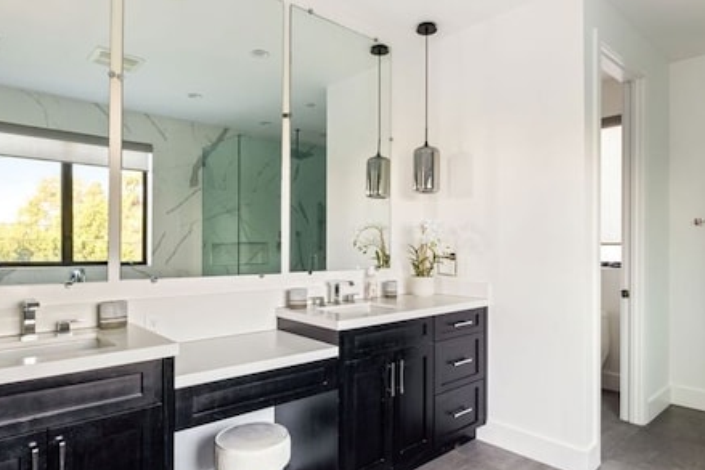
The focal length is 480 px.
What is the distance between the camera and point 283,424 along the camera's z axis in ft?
8.41

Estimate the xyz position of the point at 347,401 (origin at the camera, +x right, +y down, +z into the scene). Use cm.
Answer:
(-2, 80, 227)

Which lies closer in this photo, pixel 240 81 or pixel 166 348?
pixel 166 348

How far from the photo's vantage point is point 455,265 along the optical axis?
10.6ft

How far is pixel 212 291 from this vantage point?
2.40 m

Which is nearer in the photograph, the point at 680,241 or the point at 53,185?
the point at 53,185

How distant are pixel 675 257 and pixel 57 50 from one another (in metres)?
4.22

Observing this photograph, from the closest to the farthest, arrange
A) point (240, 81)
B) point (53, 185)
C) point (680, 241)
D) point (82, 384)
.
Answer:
1. point (82, 384)
2. point (53, 185)
3. point (240, 81)
4. point (680, 241)

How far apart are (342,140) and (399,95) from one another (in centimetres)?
67

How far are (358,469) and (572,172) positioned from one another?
1956 millimetres

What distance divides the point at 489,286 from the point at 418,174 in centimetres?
87

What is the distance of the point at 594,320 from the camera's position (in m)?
2.62

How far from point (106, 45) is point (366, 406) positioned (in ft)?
6.74

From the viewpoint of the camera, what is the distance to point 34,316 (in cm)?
186

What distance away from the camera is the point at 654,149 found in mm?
3455

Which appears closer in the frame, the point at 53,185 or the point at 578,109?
the point at 53,185

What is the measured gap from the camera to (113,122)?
7.07 feet

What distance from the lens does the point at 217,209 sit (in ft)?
8.02

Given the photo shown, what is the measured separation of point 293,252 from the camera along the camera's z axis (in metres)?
2.80

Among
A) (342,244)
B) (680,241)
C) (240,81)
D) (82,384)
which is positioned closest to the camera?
(82,384)

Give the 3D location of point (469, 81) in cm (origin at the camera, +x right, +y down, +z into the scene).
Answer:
(79, -103, 318)

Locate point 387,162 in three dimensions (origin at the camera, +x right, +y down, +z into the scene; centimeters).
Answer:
(25, -50, 333)

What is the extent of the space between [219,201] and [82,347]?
0.92 meters
